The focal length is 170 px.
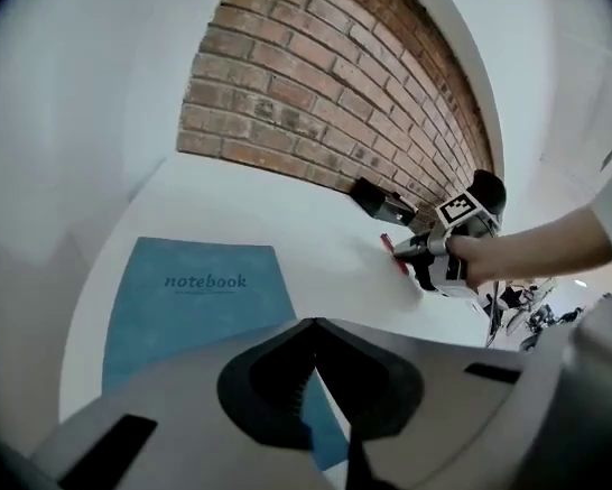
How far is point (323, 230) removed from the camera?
31.6 centimetres

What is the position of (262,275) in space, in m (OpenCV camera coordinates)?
(-0.043, 0.031, 0.168)

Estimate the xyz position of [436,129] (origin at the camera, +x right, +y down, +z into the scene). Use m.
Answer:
(0.542, -0.474, 0.505)

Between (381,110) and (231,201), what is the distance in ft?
1.684

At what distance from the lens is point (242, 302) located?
13.8 cm

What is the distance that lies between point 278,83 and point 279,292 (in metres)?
0.437

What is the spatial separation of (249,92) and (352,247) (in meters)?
0.408

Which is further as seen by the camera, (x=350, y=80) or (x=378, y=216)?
(x=378, y=216)

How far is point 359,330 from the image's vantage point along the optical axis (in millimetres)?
83

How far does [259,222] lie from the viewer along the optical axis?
25.2cm

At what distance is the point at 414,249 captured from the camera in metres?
0.280

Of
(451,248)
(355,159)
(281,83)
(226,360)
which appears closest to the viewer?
(226,360)

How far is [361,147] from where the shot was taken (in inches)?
18.86

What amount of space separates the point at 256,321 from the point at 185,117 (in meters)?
0.439

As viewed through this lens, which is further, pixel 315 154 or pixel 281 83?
pixel 315 154

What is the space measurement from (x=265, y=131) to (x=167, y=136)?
8.81 inches

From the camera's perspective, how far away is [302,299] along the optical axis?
18.3 cm

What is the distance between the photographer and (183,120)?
10.92 inches

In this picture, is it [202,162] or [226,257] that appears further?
[202,162]

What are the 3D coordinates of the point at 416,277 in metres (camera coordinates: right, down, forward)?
(0.226, 0.069, 0.310)

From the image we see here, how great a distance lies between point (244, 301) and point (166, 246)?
0.320ft

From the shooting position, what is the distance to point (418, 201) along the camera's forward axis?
30.89 inches

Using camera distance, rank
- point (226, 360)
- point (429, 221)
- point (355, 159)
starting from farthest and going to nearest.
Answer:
point (429, 221)
point (355, 159)
point (226, 360)
